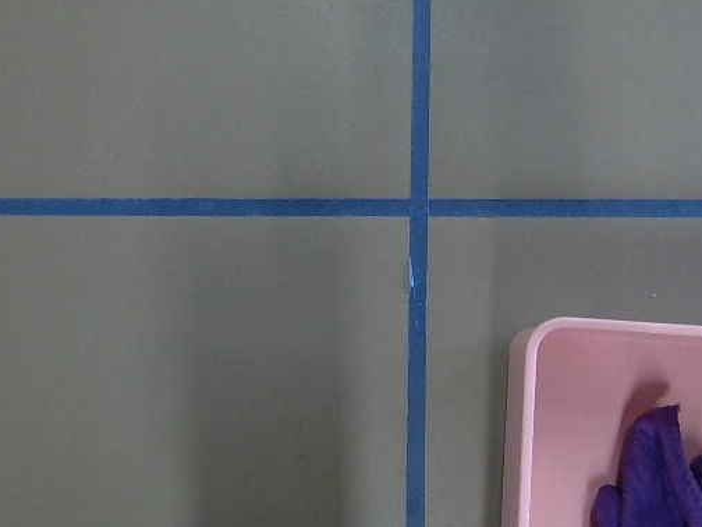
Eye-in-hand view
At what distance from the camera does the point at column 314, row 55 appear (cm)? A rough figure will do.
37 centimeters
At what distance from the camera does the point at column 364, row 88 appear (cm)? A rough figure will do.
37 centimeters
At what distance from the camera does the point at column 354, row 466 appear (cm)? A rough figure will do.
36 centimeters
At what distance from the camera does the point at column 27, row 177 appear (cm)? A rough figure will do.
38 centimeters
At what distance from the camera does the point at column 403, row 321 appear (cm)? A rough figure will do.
36 centimeters
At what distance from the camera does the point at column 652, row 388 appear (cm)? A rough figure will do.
34 centimeters
